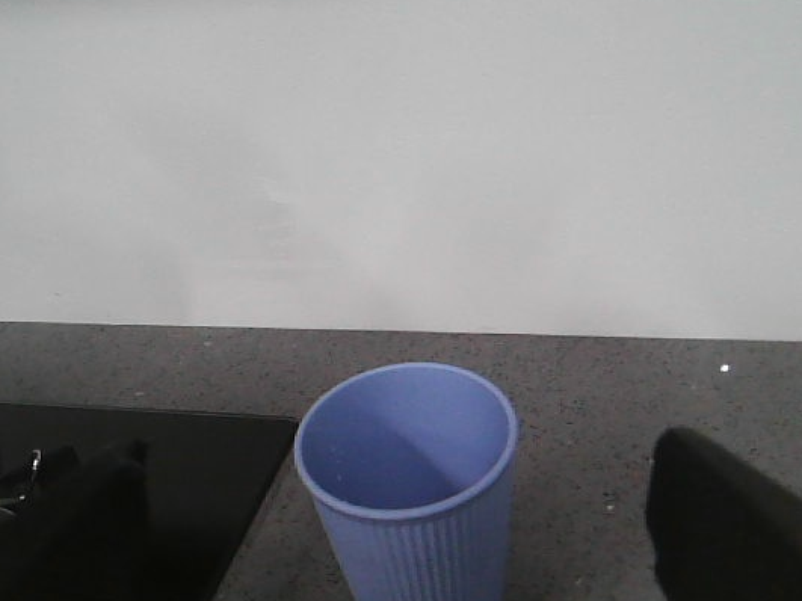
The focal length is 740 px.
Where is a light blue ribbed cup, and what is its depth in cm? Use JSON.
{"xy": [405, 450], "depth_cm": 32.1}
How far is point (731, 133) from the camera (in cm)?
41.2
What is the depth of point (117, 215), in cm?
53.4
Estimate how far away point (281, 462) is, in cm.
42.5
